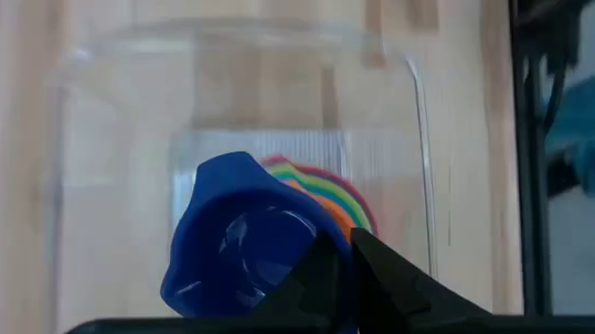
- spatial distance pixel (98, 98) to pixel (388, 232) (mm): 225
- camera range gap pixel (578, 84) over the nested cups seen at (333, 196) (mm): 59
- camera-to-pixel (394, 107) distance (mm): 263
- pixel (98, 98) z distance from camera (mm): 258
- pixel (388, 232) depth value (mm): 252
